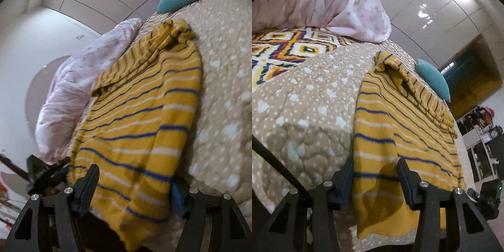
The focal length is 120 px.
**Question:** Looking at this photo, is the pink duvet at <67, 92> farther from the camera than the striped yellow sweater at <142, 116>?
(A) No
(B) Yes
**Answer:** (B)

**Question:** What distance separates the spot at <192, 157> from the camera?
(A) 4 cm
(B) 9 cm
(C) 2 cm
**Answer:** (B)

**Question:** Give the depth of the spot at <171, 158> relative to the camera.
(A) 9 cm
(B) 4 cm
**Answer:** (A)

